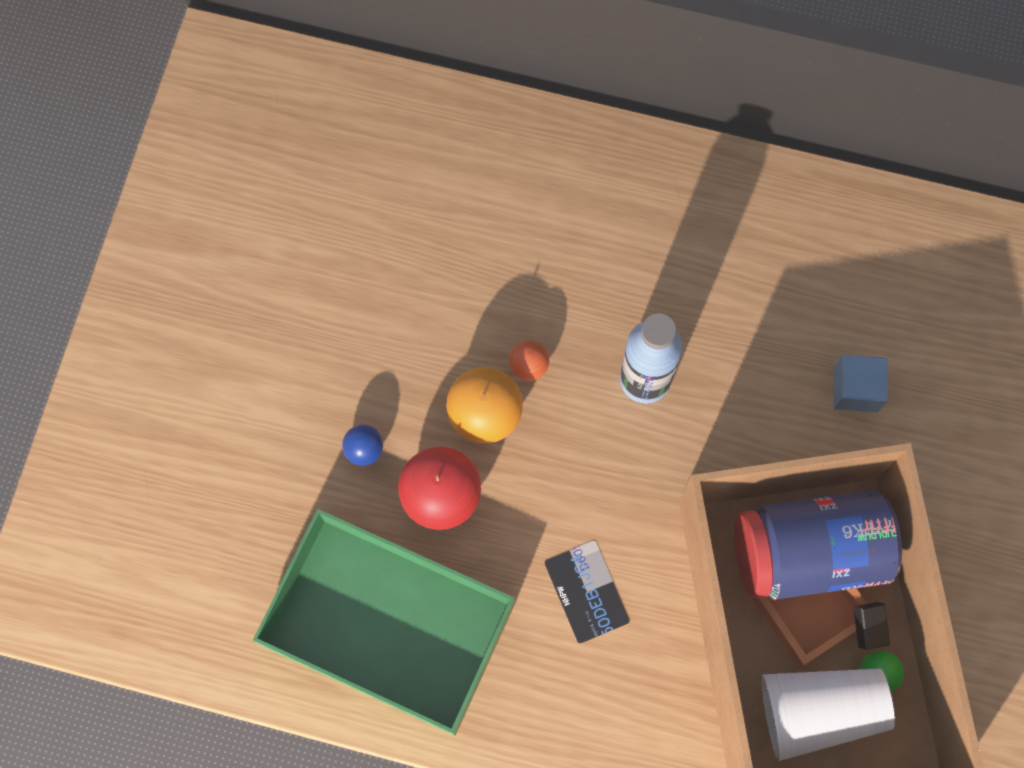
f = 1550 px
Input: Tell me how far into the scene the tray at <385, 621> sits, measured from the camera. [m] Number only.
Output: 1.47
Input: dist the ball at <362, 444> to the block at <860, 383>? [m] Number only.
Output: 0.48
Input: What's the distance from my viewpoint to the spot at <787, 341>? [m] Number only.
Output: 1.55
Input: Quick one: depth of the spot at <799, 586>? [m] Number only.
Output: 1.38
